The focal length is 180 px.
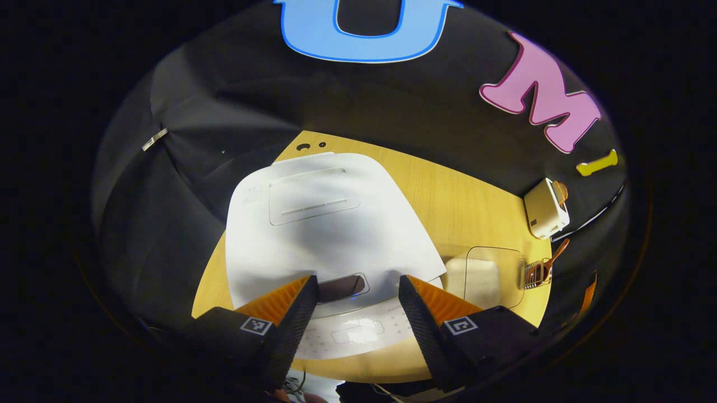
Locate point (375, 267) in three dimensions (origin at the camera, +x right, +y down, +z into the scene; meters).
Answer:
(0.018, 0.075, 0.180)

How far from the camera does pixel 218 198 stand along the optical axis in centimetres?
56.9

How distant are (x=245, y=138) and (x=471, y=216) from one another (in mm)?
833

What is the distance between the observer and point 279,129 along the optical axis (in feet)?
1.75

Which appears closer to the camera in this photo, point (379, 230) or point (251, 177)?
point (379, 230)

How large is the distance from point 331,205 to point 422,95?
1.075 feet

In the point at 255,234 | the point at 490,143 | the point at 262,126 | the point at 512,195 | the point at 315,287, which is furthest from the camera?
the point at 512,195

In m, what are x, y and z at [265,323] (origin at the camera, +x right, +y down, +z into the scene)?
(-0.048, 0.070, 0.065)

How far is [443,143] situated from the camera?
441 mm

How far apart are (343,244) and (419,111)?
1.231 ft

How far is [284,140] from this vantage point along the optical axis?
0.60m

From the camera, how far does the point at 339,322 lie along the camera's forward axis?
0.455 ft

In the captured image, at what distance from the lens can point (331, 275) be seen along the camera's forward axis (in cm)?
17.2

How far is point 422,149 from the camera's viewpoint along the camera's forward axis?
50.5 centimetres

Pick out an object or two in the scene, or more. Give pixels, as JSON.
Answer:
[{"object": "metal clip", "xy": [154, 139]}]

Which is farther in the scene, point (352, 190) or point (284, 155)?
point (284, 155)

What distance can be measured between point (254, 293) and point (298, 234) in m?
0.10

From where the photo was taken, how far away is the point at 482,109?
0.905ft
